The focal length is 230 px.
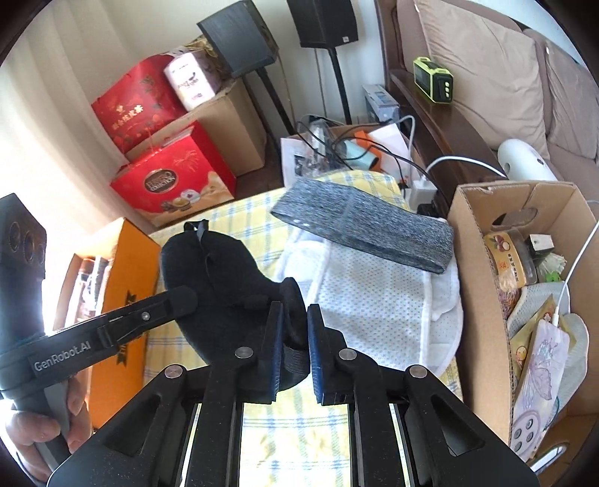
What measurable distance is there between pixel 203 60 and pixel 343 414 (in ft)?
2.545

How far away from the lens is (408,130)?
1.750 ft

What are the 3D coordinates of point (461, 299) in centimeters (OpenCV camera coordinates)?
(16.2, 4.9, 17.6)

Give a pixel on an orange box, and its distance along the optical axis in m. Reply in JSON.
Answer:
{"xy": [124, 269], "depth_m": 0.241}

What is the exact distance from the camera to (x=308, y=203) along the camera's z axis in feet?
0.827

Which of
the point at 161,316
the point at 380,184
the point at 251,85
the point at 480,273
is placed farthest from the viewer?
the point at 251,85

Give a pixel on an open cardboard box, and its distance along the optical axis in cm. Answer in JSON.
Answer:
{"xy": [479, 281], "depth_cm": 15.0}

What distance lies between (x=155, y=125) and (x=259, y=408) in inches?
26.07

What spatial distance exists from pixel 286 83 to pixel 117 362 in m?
0.937

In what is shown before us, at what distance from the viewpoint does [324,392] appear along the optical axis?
0.213 feet

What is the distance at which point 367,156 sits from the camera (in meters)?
0.521

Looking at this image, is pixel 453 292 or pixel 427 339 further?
pixel 453 292

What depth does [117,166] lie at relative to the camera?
0.535 metres

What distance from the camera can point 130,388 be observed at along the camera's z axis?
196 millimetres

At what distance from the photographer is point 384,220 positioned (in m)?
0.221

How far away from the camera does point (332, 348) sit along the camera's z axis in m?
0.084

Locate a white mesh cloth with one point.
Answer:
[374, 299]

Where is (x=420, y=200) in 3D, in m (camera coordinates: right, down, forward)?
(0.270, -0.101, 0.430)

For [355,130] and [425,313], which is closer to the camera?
[425,313]
